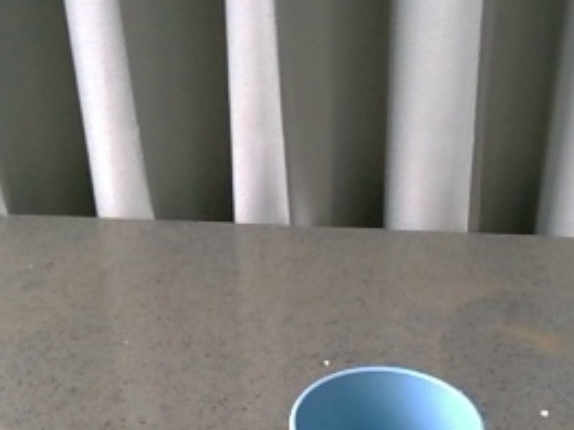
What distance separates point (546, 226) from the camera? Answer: 0.753 m
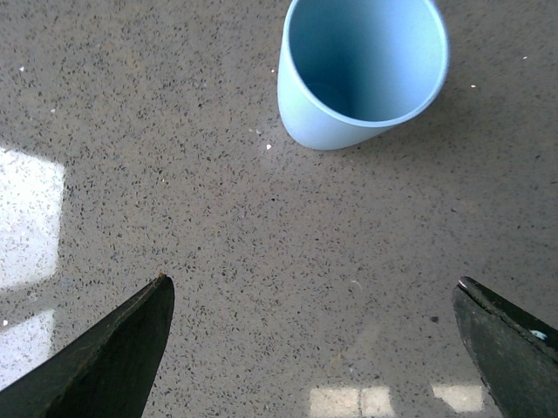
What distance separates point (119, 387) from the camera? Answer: 0.074 m
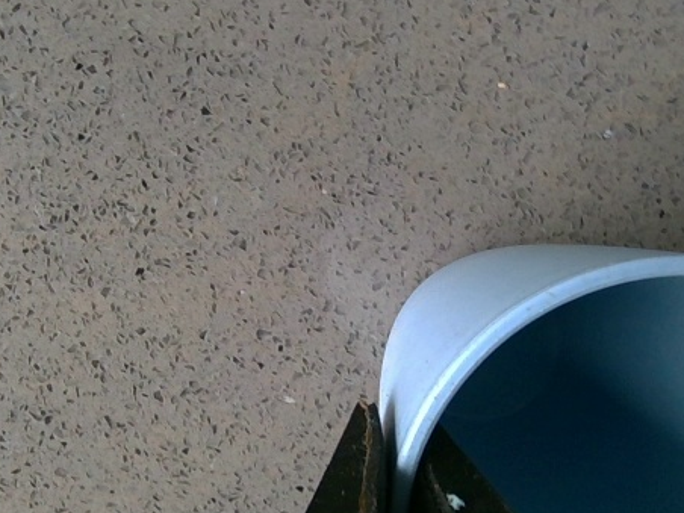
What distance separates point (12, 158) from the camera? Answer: 0.171 m
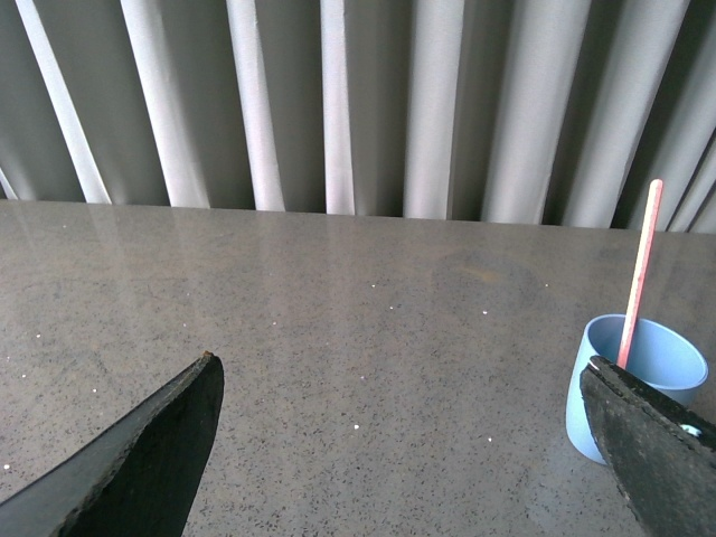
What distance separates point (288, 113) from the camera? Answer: 0.666 m
